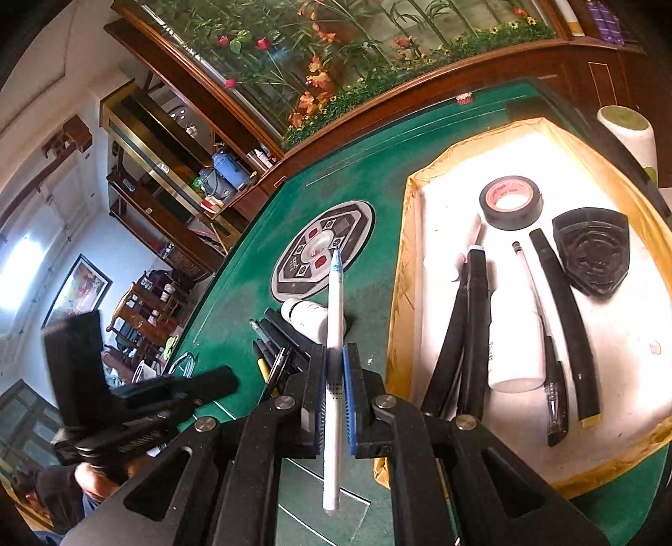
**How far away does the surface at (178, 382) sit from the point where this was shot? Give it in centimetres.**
18.5

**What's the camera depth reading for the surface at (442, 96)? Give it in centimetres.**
87.1

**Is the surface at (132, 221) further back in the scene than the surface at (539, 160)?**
yes

